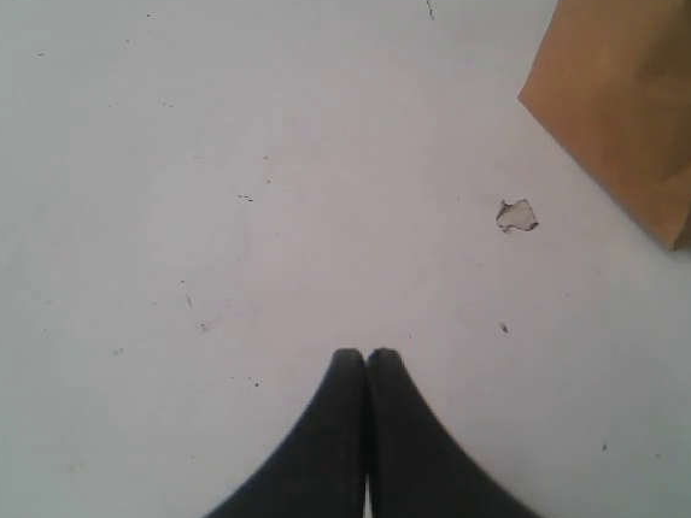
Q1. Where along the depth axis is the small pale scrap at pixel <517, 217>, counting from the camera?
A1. The camera is 11.7 inches from the small pale scrap at pixel <517, 217>.

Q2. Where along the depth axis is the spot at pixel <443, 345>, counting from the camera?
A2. The camera is 9.9 inches from the spot at pixel <443, 345>.

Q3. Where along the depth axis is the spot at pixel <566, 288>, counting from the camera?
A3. The camera is 10.6 inches from the spot at pixel <566, 288>.

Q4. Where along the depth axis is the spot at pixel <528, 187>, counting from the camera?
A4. The camera is 12.3 inches from the spot at pixel <528, 187>.

